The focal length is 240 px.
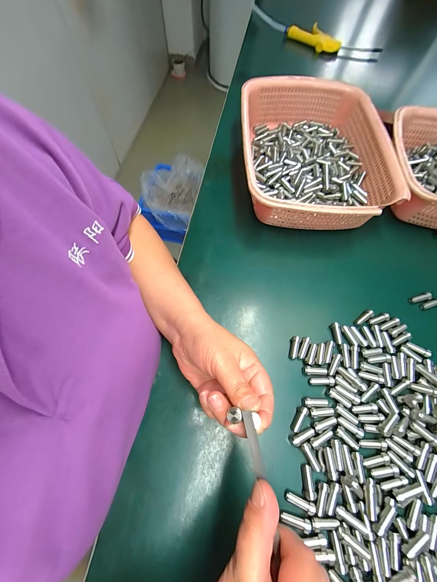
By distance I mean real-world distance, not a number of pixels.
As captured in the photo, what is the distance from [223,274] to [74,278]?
0.641 feet

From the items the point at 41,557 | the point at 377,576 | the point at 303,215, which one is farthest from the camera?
the point at 303,215

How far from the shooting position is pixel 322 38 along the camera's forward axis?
0.583 meters

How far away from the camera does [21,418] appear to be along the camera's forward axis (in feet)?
0.529

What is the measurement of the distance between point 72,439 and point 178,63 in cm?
274.9

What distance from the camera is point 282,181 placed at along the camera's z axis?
0.366m

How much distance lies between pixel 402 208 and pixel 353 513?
38.1 cm

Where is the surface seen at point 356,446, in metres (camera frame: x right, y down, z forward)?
(0.143, 0.160, 0.252)

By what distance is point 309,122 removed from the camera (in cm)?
45.2

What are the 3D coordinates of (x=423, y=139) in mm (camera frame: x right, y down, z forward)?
(360, -267, 431)

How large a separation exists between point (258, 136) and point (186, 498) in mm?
548

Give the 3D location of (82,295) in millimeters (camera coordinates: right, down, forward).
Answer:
(-106, 3, 190)

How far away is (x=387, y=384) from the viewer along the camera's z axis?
0.908ft

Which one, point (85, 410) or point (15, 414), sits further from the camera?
point (85, 410)

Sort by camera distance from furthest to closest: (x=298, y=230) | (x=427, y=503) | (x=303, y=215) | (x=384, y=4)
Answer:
(x=384, y=4) → (x=298, y=230) → (x=303, y=215) → (x=427, y=503)

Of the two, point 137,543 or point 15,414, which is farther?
point 137,543

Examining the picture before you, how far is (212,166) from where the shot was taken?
0.442 m

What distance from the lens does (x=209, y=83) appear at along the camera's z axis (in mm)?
2085

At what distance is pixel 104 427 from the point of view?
0.205 meters

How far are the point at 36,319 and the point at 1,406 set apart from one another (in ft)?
0.185

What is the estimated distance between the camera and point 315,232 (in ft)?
1.226

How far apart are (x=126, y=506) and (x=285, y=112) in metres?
0.621

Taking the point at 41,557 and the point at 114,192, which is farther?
the point at 114,192
